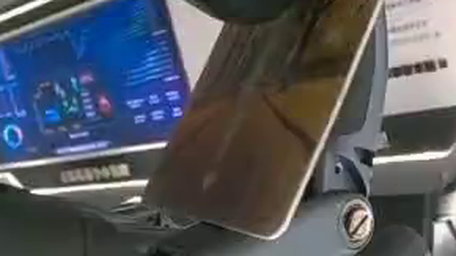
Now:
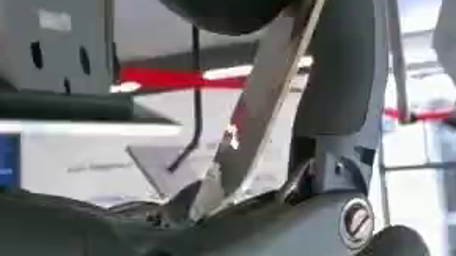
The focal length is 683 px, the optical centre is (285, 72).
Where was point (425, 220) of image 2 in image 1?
out of view
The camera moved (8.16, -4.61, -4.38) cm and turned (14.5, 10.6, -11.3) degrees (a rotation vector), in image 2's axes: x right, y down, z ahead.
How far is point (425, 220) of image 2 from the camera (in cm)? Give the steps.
Same point in image 1: out of view, so can't triangulate
Depth ≈ 462.8 cm
